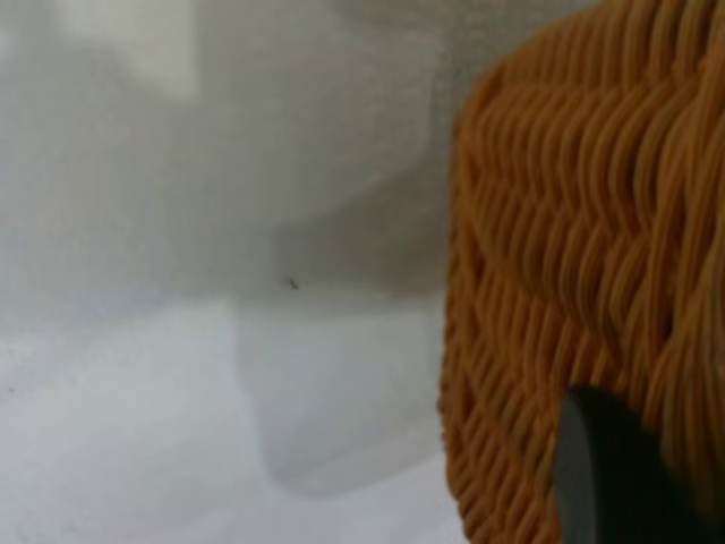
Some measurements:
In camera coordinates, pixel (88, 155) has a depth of 7.2 inches.
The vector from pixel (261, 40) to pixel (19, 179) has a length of 2.9 inches.
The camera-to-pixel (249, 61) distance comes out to 7.7 inches.
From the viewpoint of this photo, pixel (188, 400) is 8.8 inches away.
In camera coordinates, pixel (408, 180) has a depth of 9.4 inches.
